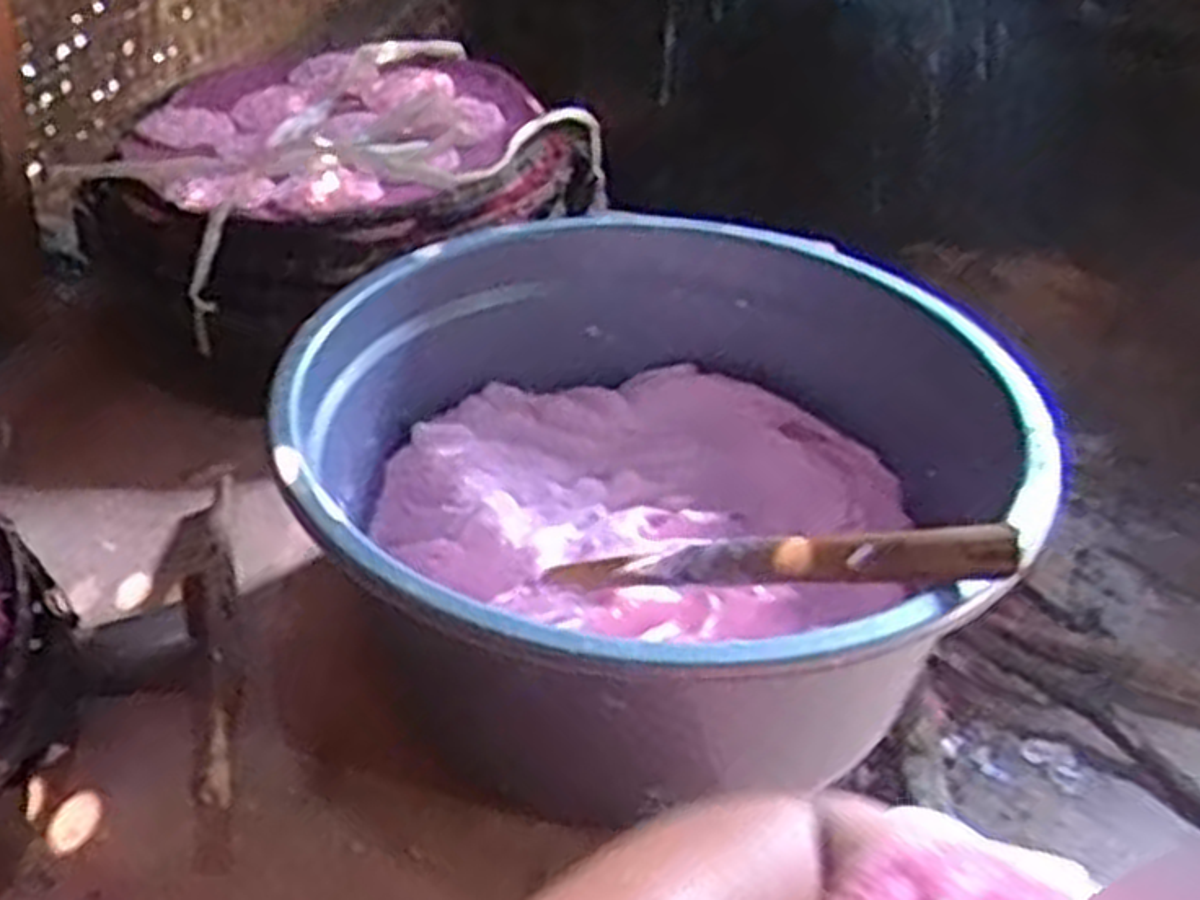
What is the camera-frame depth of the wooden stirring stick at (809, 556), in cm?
65.6
